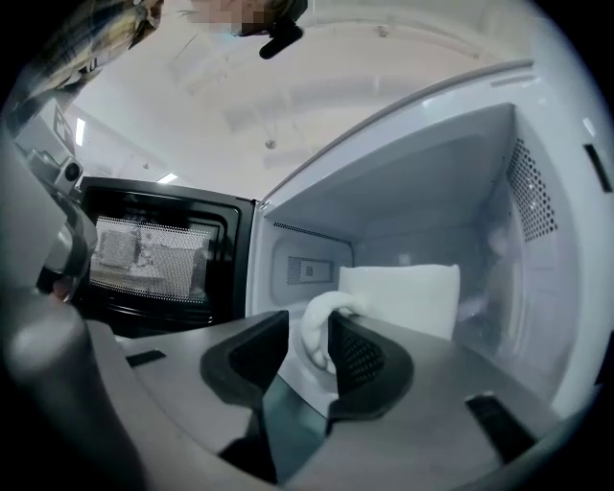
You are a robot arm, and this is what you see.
Query: What's the depth to point column 188, row 135? Use cm. No need to be exact. Say it as you would aloud.
Result: One hundred sixty-eight centimetres
Query: Which is nearest the camera out of point column 311, row 120 and point column 238, row 165?
Result: Point column 311, row 120
Query: Point column 397, row 126 nearer to the lens than point column 276, row 115? (yes/no)
Result: Yes
Query: In this picture, how far from the camera is point column 248, row 207? Use cm. No need to be exact. Say it as you would aloud.
Result: Twenty-two centimetres
Query: Tell me the distance from the viewpoint to point column 279, row 147. Use cm. No need to be exact. Say it as you would aloud.
Result: Three hundred centimetres
